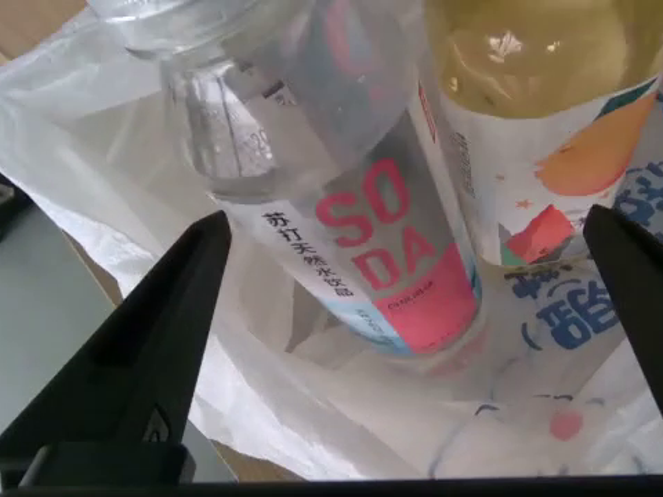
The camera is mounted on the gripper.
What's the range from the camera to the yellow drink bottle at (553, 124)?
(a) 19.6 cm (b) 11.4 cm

(b)

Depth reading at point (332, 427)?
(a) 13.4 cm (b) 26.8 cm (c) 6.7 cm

(a)

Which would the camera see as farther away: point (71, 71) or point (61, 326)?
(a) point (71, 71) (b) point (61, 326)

(b)

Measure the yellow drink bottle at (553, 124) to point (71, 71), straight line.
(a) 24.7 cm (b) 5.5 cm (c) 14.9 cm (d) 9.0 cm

(c)

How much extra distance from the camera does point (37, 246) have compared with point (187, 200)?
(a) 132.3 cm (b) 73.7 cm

(a)

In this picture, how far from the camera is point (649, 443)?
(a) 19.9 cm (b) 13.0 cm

(b)

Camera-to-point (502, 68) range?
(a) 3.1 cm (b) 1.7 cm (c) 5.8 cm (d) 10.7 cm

(d)

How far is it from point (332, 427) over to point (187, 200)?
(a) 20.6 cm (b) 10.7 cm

(b)

